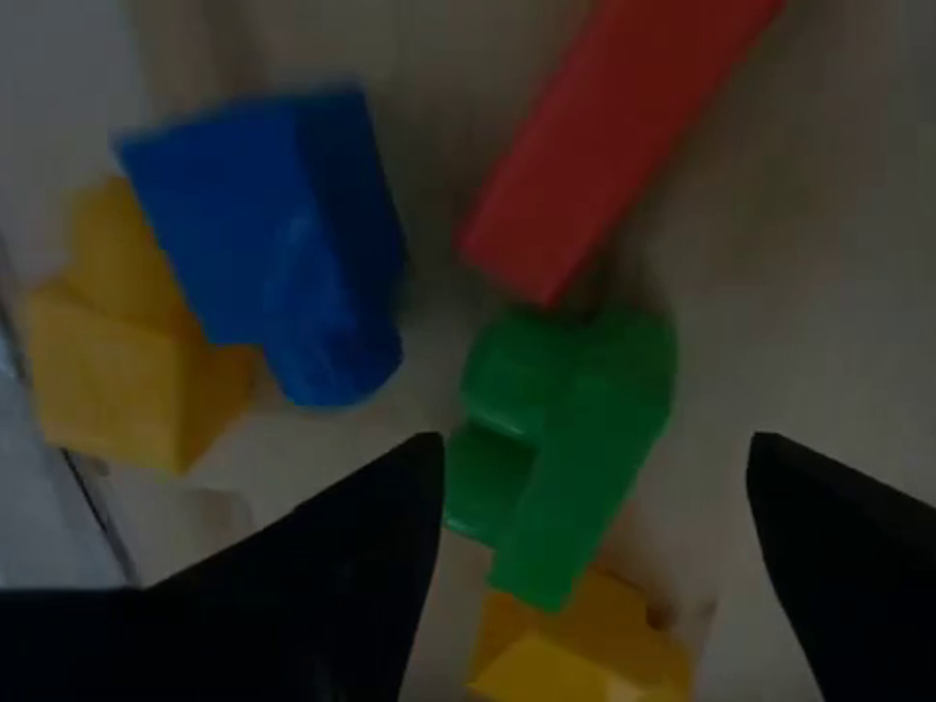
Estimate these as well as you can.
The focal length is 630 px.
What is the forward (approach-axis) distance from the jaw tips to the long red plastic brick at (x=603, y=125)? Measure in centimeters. 2.3 centimeters more.
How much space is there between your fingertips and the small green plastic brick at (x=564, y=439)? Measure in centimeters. It measures 1.8 centimeters.
